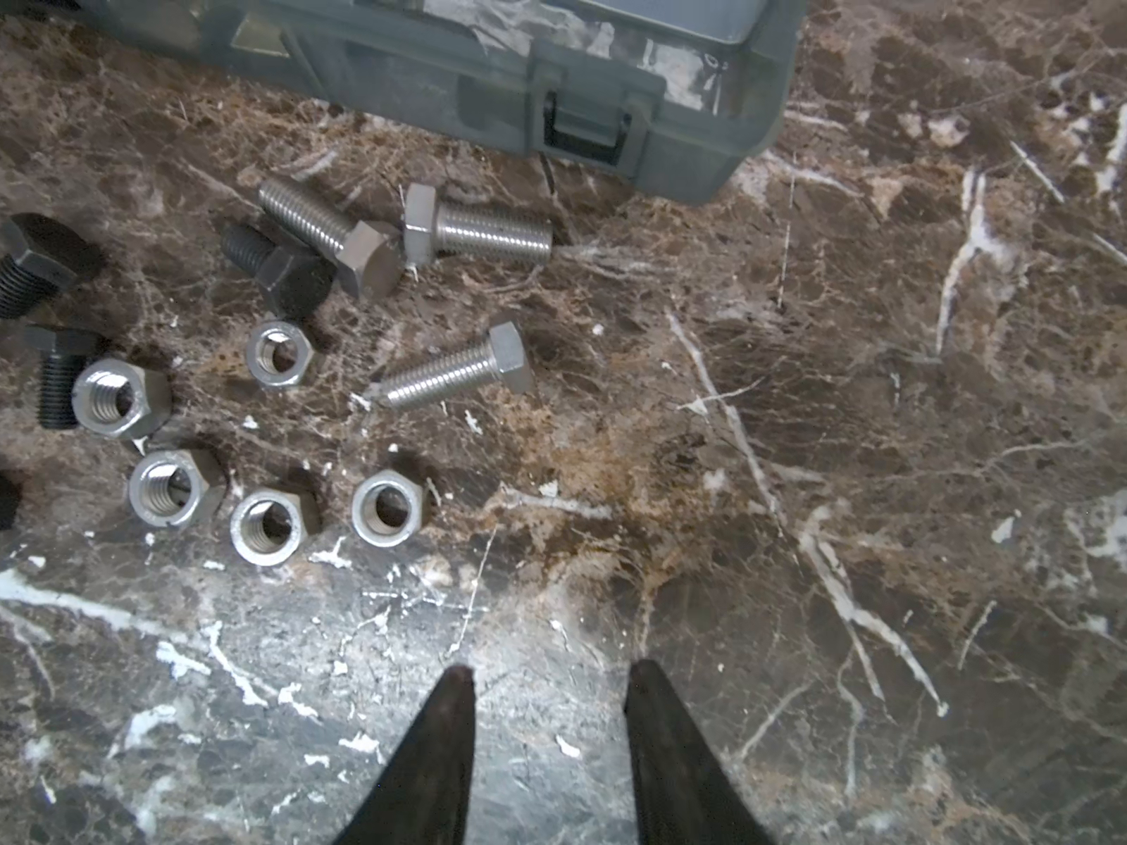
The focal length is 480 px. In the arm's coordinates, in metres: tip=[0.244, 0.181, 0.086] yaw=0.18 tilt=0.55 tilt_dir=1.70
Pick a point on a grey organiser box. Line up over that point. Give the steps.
Grey organiser box: at (517, 92)
Where the gripper would land: (546, 588)
Offset right in the image ~ -0.010 m
Offset up in the image ~ 0.143 m
Image right, in the arm's axes = (cos(yaw), sin(yaw)) = (cos(0.18), sin(0.18)) = (0.984, 0.179)
Image up, in the arm's axes = (-sin(yaw), cos(yaw)) = (-0.179, 0.984)
Move = offset right * image right + offset up * image up = -0.010 * (0.984, 0.179) + 0.143 * (-0.179, 0.984) = (-0.035, 0.139) m
Target = tip + move = (0.244, 0.181) + (-0.035, 0.139) = (0.209, 0.320) m
Distance to move = sqrt((-0.035)**2 + 0.139**2) = 0.143 m
Lined up already (within 0.02 m)? 0.143 >= 0.02, so no
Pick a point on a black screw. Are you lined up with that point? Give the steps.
Black screw: at (66, 347)
Where the gripper would land: (546, 588)
Offset right in the image ~ -0.159 m
Offset up in the image ~ 0.077 m
Image right, in the arm's axes = (cos(yaw), sin(yaw)) = (cos(0.18), sin(0.18)) = (0.984, 0.179)
Image up, in the arm's axes = (-sin(yaw), cos(yaw)) = (-0.179, 0.984)
Move = offset right * image right + offset up * image up = -0.159 * (0.984, 0.179) + 0.077 * (-0.179, 0.984) = (-0.170, 0.047) m
Target = tip + move = (0.244, 0.181) + (-0.170, 0.047) = (0.074, 0.228) m
Distance to move = sqrt((-0.170)**2 + 0.047**2) = 0.176 m
Lined up (within 0.02 m)? 0.176 >= 0.02, so no
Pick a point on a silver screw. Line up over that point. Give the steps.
Silver screw: at (446, 227)
Where the gripper would land: (546, 588)
Offset right in the image ~ -0.034 m
Offset up in the image ~ 0.116 m
Image right, in the arm's axes = (cos(yaw), sin(yaw)) = (cos(0.18), sin(0.18)) = (0.984, 0.179)
Image up, in the arm's axes = (-sin(yaw), cos(yaw)) = (-0.179, 0.984)
Move = offset right * image right + offset up * image up = -0.034 * (0.984, 0.179) + 0.116 * (-0.179, 0.984) = (-0.054, 0.108) m
Target = tip + move = (0.244, 0.181) + (-0.054, 0.108) = (0.190, 0.289) m
Distance to move = sqrt((-0.054)**2 + 0.108**2) = 0.121 m
Lined up already (within 0.02 m)? 0.121 >= 0.02, so no
